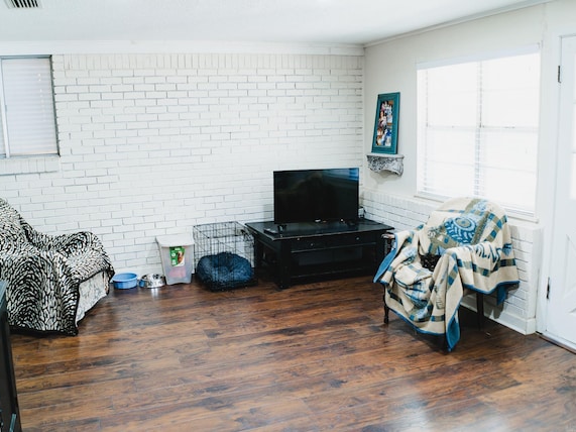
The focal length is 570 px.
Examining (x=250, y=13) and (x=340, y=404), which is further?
(x=250, y=13)

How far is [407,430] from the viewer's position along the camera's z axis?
2918 millimetres

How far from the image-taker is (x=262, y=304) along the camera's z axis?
4.87 metres

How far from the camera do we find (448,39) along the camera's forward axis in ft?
15.6

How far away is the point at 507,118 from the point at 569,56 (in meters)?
0.72

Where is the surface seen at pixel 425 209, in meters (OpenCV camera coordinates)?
(1.23, -0.06, 5.13)

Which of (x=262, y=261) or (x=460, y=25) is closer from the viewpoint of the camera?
(x=460, y=25)

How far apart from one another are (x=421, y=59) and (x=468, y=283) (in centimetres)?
229

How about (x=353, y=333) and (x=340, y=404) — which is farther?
(x=353, y=333)

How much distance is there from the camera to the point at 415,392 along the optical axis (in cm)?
331

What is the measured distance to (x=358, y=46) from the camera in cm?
605

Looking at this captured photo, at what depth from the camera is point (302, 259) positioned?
19.5ft

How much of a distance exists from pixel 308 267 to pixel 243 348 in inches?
69.6

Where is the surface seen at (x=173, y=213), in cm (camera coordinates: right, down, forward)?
(-115, -3, 566)

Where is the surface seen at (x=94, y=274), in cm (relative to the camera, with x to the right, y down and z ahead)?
(-155, 46, 451)

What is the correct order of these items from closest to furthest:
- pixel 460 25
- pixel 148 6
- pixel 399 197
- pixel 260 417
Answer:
pixel 260 417 → pixel 148 6 → pixel 460 25 → pixel 399 197

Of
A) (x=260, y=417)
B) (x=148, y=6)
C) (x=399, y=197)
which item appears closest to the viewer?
(x=260, y=417)

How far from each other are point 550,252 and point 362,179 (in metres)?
2.64

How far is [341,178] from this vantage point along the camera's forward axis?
5537 mm

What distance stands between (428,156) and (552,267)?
1.68 meters

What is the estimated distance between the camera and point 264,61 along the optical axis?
5.75 m

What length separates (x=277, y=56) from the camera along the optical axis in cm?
579

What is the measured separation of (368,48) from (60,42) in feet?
10.0
